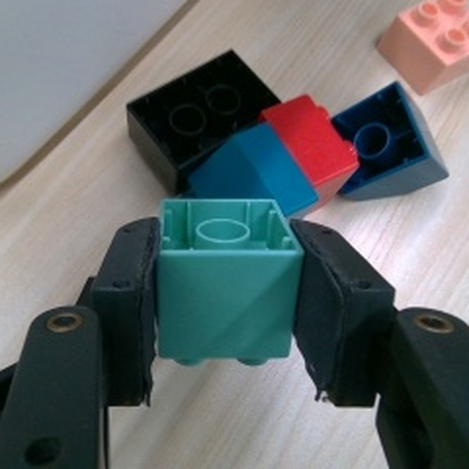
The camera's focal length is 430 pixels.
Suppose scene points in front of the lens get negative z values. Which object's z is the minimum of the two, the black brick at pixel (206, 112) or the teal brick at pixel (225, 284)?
the black brick
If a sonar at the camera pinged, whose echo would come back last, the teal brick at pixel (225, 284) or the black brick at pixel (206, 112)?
the black brick
